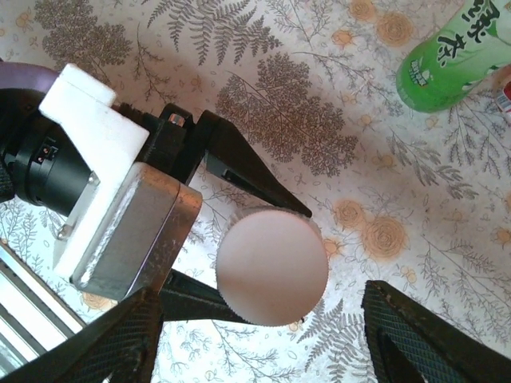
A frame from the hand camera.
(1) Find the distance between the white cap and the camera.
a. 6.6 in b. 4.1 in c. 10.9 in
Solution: b
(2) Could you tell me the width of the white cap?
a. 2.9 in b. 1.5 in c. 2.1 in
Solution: b
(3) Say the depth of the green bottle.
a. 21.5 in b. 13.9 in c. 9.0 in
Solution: c
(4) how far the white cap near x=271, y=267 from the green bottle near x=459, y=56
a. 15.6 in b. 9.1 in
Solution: b
